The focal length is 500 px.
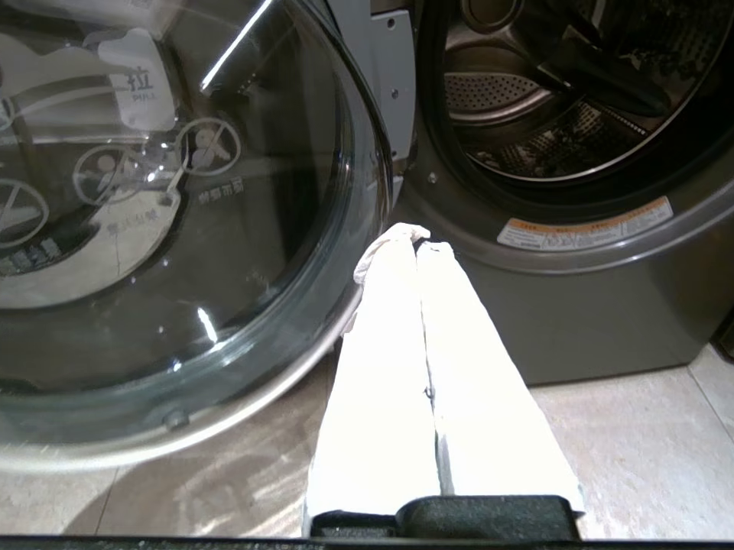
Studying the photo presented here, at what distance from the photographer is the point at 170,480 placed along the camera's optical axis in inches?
31.38

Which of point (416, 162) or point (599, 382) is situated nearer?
point (416, 162)

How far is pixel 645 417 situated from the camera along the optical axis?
0.85m

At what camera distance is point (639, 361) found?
879mm

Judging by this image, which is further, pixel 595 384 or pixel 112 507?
pixel 595 384

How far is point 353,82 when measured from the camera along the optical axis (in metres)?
0.41

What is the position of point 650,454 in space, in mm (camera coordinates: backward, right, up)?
(-802, 465, -295)

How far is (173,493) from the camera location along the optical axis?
78.3cm

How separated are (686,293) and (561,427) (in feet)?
0.97

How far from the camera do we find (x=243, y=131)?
548 millimetres

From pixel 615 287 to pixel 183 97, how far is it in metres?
0.63

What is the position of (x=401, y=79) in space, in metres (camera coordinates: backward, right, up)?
(-0.449, 0.031, 0.177)

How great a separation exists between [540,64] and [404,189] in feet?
2.18

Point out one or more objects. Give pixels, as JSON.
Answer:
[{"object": "open door", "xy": [108, 191]}]

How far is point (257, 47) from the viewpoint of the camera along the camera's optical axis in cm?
50.0

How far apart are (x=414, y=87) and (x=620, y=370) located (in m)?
0.69

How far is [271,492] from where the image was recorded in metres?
0.78

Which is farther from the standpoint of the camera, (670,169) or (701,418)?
(701,418)
